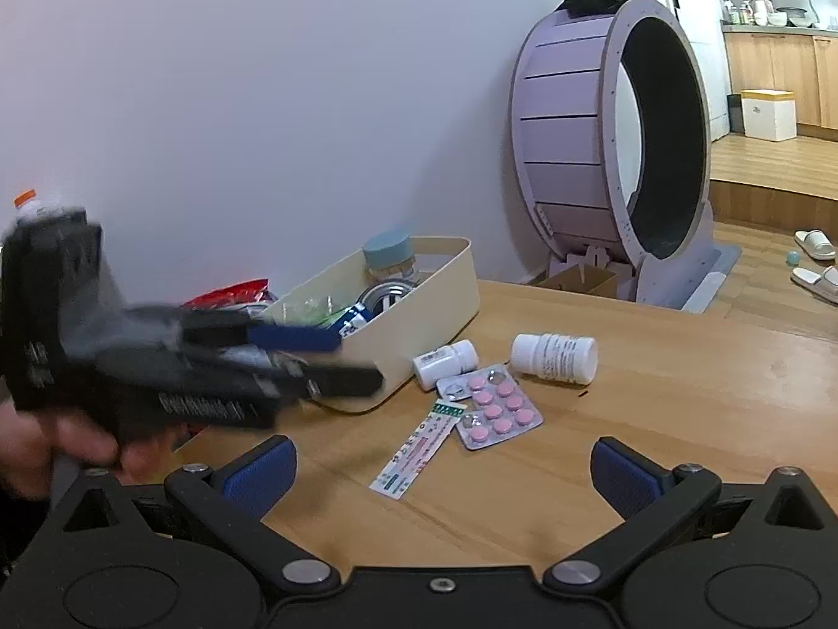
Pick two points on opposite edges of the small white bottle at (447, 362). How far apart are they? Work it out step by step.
Real size ≈ 5.0 cm
Edges: (416, 376), (475, 350)
Size in pixels = √((475 - 416)² + (376 - 350)²) = 64 px
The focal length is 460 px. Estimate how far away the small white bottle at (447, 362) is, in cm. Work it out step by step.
Distance = focal length · real size / size in pixels = 460 · 5.0 / 64 = 35.9 cm
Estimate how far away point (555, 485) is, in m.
0.254
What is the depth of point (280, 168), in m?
0.865
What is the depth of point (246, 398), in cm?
17.7
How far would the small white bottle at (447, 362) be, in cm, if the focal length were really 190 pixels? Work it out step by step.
Distance = focal length · real size / size in pixels = 190 · 5.0 / 64 = 14.8 cm
